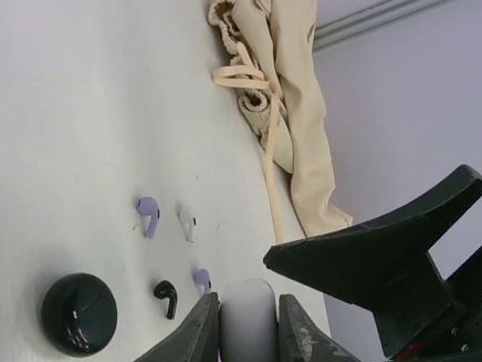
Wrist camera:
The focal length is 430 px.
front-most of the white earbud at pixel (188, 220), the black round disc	the black round disc
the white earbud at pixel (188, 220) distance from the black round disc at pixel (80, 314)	7 inches
